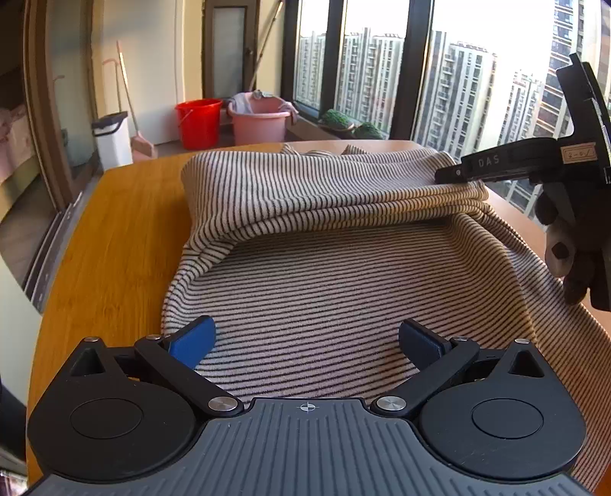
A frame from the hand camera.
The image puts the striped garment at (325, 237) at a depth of 22 cm.
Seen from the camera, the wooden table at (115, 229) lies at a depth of 22 cm.
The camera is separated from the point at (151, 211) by 25 cm.
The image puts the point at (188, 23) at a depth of 144 cm.
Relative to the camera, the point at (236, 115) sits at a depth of 160 cm.
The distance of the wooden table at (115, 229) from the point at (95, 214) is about 5 cm.
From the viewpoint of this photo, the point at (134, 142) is 160 cm away.
